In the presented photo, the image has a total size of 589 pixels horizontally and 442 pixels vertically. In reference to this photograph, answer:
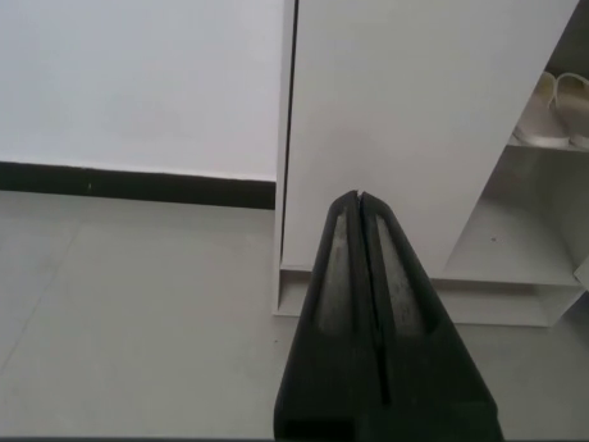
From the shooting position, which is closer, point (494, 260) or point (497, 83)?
point (497, 83)

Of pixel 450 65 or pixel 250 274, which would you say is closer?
pixel 450 65

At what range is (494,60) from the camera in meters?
0.37

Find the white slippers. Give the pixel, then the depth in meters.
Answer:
(570, 106), 0.558 meters

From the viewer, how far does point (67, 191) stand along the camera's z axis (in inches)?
33.46

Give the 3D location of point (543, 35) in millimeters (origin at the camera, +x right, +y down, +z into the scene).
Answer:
(220, -165, 355)

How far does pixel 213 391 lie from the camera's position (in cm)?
61.3

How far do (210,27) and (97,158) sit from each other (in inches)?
13.39

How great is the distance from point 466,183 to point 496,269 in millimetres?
227

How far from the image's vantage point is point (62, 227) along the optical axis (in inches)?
31.85

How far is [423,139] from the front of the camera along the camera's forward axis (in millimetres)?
432

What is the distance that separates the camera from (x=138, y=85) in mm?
700

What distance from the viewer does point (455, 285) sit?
73.6cm

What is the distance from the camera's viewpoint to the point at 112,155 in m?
0.80

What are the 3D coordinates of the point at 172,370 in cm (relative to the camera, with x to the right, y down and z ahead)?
(-17.9, 22.1, 63.1)

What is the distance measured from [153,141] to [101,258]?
226 mm

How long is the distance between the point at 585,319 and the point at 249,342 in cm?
60.4

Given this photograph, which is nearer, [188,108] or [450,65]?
[450,65]
